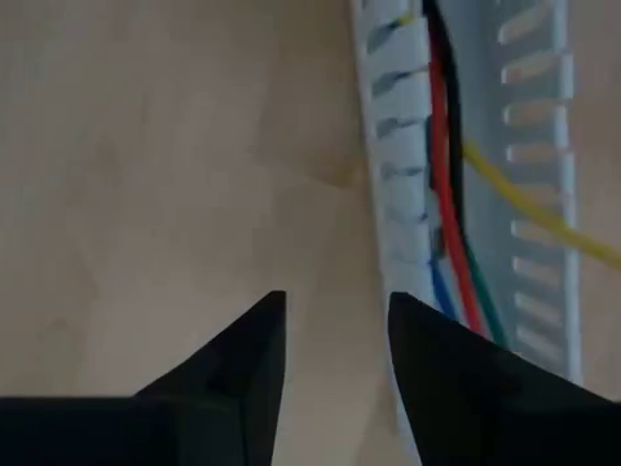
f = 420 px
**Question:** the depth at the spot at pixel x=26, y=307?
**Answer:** 0.175 m.

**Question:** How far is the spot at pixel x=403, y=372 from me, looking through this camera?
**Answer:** 0.091 m.

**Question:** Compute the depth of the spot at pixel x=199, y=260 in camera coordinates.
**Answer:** 0.176 m.

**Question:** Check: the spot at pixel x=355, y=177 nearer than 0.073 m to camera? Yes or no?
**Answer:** No.

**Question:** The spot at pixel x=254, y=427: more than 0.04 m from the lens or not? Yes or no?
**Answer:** Yes.

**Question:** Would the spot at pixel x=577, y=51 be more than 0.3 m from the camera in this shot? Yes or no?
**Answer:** No.

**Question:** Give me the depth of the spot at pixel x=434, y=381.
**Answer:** 0.076 m.

